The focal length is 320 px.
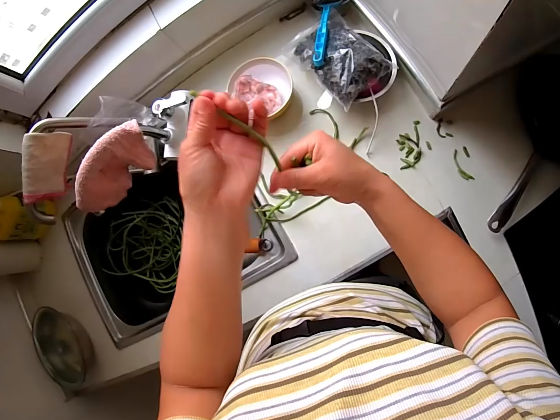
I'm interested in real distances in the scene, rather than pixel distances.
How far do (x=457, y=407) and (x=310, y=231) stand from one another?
0.49m

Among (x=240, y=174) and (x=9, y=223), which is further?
(x=9, y=223)

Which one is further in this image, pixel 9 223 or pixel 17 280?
pixel 17 280

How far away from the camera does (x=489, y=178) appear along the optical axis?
572 mm

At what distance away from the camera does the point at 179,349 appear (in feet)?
0.99

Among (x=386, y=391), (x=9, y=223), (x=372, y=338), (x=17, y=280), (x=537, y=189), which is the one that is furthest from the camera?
(x=17, y=280)

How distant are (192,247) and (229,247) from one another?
0.04 m

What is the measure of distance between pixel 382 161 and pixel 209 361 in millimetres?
494

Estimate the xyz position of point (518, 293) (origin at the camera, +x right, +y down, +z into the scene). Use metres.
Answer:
(0.531, 0.188, 0.555)

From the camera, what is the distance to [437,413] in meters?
0.18

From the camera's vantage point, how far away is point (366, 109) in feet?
2.02

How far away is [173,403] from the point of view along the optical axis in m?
0.30

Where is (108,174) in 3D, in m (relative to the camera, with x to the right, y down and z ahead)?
(-0.301, -0.061, 0.506)

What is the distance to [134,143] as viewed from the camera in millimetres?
513

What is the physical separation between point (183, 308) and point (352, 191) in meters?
0.22

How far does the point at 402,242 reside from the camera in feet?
1.15

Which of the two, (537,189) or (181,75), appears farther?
(181,75)

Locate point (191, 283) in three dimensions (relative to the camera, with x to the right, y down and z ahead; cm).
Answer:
(-8.7, 7.2, 30.2)

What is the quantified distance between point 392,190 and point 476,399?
0.23 meters

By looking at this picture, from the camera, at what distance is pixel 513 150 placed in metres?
0.56

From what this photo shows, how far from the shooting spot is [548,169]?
0.53 m

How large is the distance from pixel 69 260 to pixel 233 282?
77.1 centimetres

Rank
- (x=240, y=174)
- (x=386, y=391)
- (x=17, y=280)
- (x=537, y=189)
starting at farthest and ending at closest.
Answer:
(x=17, y=280) > (x=537, y=189) > (x=240, y=174) > (x=386, y=391)
